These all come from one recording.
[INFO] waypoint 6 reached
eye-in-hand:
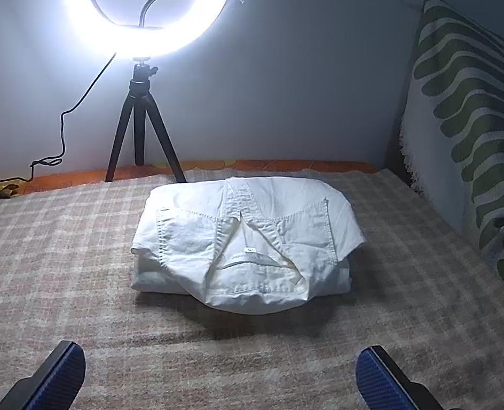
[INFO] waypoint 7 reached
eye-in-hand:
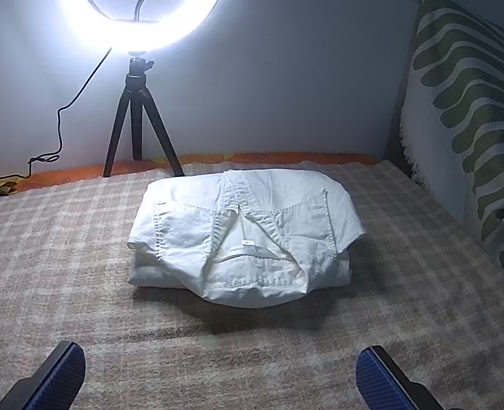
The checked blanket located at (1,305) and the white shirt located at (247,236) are 29.6 centimetres apart.
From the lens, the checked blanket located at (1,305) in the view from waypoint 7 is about 27.8 centimetres away.
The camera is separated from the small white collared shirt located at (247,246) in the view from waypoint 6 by 37.5 centimetres.
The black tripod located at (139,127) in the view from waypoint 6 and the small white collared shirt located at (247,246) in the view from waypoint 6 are 32.8 centimetres apart.
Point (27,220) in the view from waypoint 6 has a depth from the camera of 42.7 centimetres.
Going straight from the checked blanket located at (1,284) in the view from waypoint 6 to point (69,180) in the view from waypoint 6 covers 29.8 centimetres.
